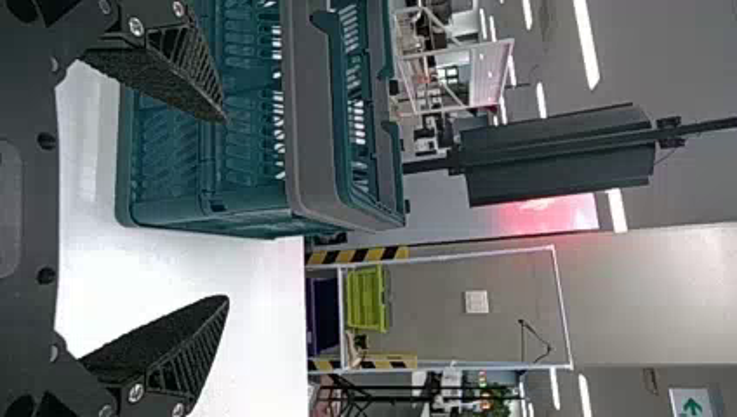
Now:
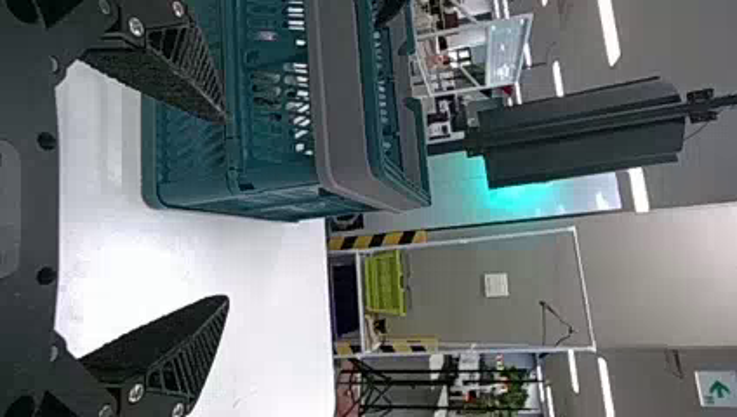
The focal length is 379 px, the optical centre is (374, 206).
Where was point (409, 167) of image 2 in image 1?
[384, 189]
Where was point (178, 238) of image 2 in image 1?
[150, 256]
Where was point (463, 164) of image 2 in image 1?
[444, 182]
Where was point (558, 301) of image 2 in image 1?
[537, 319]
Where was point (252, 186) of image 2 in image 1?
[225, 208]
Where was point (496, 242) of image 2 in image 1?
[477, 259]
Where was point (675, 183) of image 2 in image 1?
[650, 204]
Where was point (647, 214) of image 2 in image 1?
[625, 234]
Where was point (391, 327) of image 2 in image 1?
[372, 343]
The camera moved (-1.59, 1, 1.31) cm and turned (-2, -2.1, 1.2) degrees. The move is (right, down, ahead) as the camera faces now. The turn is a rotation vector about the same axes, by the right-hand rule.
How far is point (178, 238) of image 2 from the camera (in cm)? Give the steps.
In image 1: (150, 256)
Lens distortion: small
Corrected for the turn = (150, 256) rotated by (2, 2.1, -1.2) degrees = (170, 246)
Parallax in x = 170 - 178 = -8 px, too small to triangulate
Depth ≈ 41.0 cm
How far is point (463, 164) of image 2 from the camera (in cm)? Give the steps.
In image 1: (444, 182)
Lens distortion: small
Corrected for the turn = (444, 182) rotated by (2, 2.1, -1.2) degrees = (458, 167)
Parallax in x = 458 - 463 = -5 px, too small to triangulate
Depth ≈ 236.2 cm
